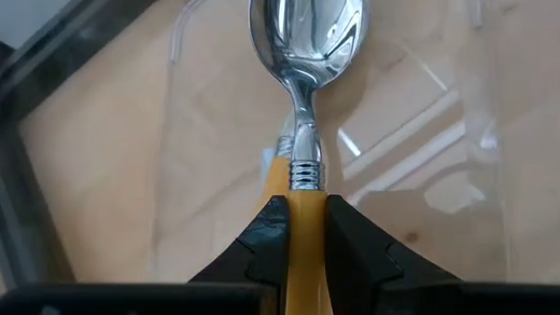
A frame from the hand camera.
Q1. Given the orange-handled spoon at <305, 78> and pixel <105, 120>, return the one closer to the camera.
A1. orange-handled spoon at <305, 78>

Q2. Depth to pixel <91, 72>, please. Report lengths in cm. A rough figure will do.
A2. 19

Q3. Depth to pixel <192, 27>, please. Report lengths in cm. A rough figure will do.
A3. 18

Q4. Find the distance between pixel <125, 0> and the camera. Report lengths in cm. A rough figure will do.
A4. 18

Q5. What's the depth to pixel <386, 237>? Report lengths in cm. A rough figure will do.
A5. 8

